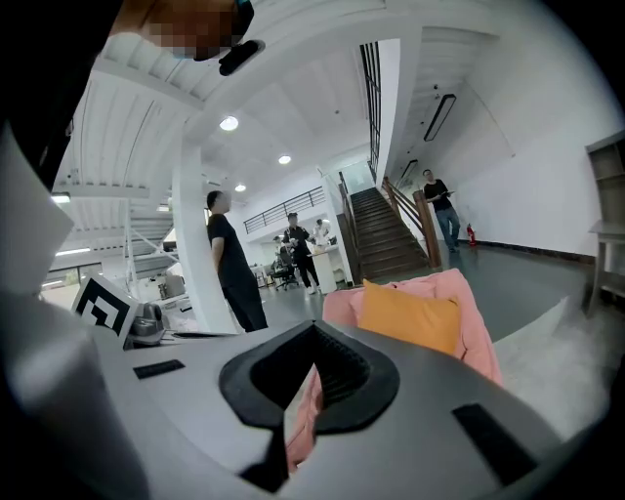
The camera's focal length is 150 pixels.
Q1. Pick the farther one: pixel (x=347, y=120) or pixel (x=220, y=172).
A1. pixel (x=220, y=172)

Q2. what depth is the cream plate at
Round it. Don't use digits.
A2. cream plate not found

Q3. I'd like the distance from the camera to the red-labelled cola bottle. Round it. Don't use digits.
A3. not in view

